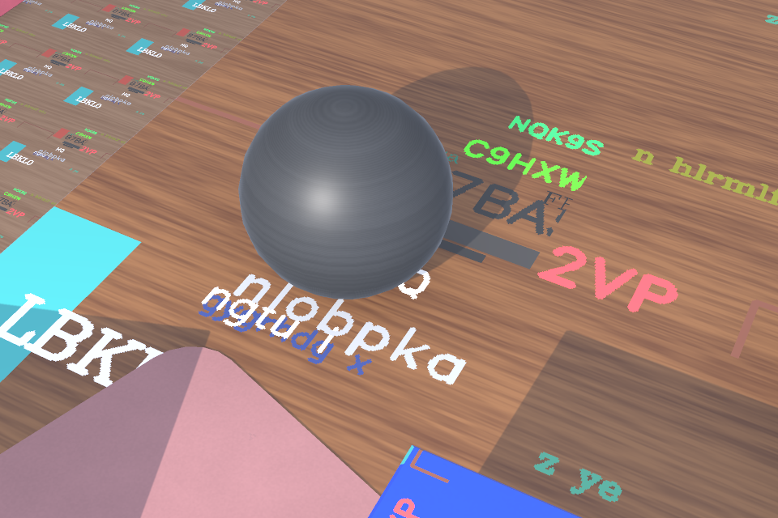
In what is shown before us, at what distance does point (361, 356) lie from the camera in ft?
0.94

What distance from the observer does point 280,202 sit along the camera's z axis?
10.41 inches

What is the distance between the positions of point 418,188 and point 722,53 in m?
0.17

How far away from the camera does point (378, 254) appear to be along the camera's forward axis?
0.27 meters

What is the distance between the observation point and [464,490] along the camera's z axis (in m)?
0.19

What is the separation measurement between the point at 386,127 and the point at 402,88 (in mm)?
107

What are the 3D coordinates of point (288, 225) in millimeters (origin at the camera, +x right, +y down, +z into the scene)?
(-24, -8, 265)

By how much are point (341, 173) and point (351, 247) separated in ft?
0.06

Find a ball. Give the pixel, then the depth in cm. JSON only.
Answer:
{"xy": [346, 192], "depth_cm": 26.0}

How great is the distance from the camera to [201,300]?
0.30m

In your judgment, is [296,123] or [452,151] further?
[452,151]

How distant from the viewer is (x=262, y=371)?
11.05 inches

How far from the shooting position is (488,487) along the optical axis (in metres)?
0.19

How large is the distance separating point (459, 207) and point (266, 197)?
7.9cm

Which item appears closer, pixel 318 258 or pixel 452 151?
pixel 318 258

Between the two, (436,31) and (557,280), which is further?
(436,31)

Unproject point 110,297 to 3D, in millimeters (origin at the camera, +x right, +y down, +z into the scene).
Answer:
(-77, 11, 299)

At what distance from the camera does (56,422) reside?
0.878 ft
